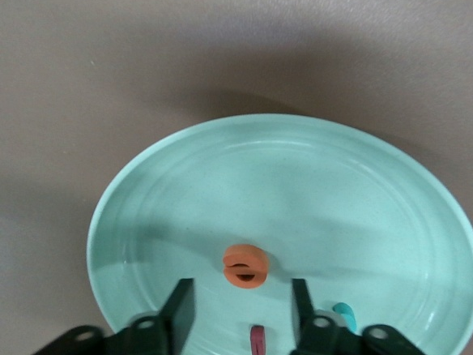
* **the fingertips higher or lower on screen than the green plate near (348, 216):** lower
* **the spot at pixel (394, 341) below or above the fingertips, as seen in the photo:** below
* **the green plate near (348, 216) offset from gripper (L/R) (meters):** 0.05 to the right
